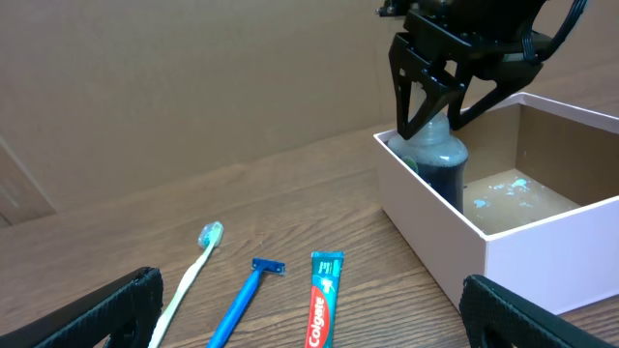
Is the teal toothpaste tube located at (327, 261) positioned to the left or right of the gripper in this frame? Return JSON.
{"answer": "right"}

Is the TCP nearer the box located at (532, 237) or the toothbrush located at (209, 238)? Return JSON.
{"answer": "box"}

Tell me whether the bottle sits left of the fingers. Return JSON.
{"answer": false}

